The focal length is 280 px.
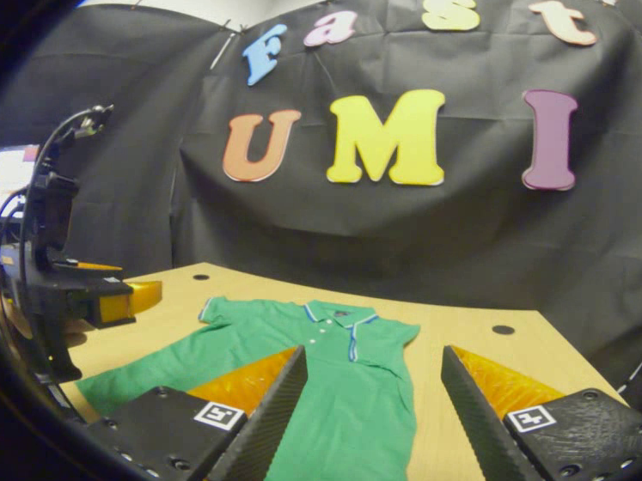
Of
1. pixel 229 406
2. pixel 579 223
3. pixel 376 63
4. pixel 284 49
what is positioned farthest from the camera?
pixel 284 49

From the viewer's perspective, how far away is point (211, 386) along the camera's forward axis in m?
0.10

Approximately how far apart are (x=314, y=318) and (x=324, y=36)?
111.0 cm

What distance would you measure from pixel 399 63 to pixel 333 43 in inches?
12.39

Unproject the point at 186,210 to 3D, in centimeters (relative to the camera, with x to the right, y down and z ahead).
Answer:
(-58.0, -13.3, 106.9)

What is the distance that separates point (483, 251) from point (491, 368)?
0.63 m

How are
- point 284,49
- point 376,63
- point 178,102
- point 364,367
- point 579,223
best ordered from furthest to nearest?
point 178,102 > point 284,49 > point 376,63 > point 579,223 > point 364,367

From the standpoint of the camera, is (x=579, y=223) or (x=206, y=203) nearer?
(x=579, y=223)

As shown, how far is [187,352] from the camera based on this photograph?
0.42 metres

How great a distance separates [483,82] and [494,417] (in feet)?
2.71

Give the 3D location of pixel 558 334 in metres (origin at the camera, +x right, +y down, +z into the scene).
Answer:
(0.513, 0.256, 0.409)

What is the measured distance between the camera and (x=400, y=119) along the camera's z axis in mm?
678

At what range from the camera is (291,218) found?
870 millimetres

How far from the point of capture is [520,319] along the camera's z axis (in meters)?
0.52

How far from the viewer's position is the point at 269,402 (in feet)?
0.30

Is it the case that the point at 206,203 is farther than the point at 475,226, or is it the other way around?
the point at 206,203

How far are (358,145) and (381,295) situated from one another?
51.1 cm

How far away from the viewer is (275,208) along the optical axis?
89.1 cm

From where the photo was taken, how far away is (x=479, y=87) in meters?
0.54

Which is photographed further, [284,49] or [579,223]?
[284,49]

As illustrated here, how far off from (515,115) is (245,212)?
2.978ft

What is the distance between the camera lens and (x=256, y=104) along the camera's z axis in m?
0.96

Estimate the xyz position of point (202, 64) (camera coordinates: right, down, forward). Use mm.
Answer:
(-691, -1000, 1049)
